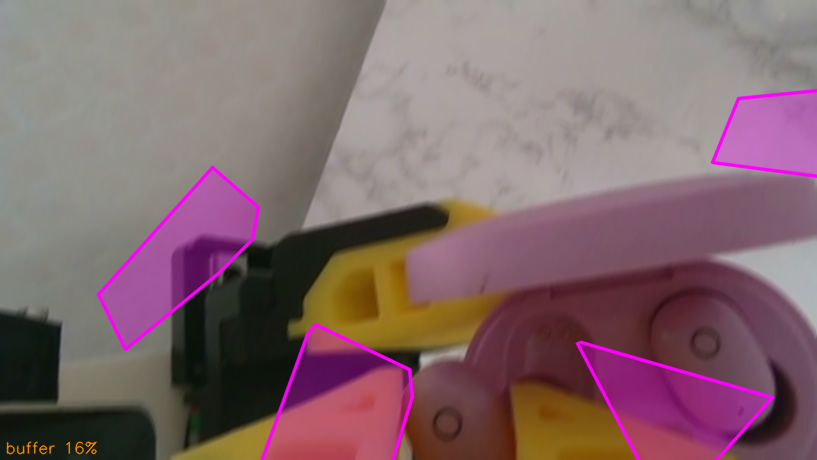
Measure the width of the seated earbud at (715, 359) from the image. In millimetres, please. about 15 millimeters
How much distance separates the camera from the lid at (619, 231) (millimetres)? about 66 millimeters
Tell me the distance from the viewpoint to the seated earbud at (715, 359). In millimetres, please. about 86 millimeters
